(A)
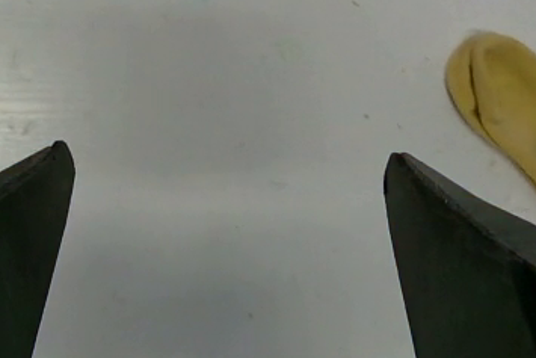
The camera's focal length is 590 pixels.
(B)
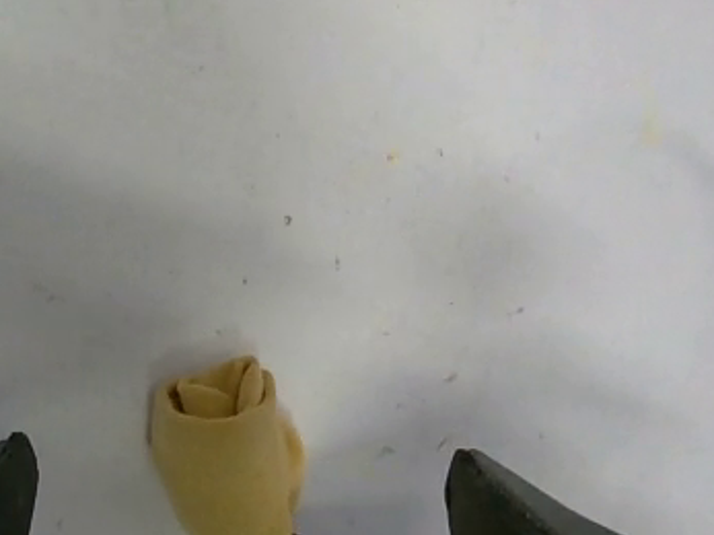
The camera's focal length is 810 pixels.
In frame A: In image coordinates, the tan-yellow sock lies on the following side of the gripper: right.
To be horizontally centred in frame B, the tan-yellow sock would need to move right.
